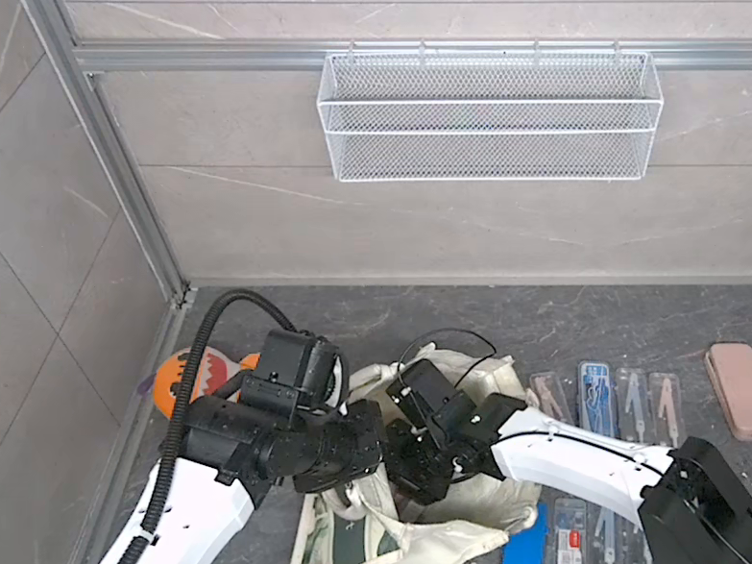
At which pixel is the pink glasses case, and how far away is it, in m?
(751, 409), 1.044 m
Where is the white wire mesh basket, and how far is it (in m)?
(371, 133), 1.008 m
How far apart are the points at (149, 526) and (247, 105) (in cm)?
72.1
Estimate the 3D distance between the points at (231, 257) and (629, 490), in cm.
89.4
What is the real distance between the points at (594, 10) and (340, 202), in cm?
48.9
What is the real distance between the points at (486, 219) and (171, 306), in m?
0.59
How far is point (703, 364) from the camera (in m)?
1.12
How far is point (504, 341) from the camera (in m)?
1.15
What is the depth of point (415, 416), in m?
0.78
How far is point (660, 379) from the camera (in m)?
1.09
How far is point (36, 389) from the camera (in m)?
0.88
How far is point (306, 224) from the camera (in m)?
1.17
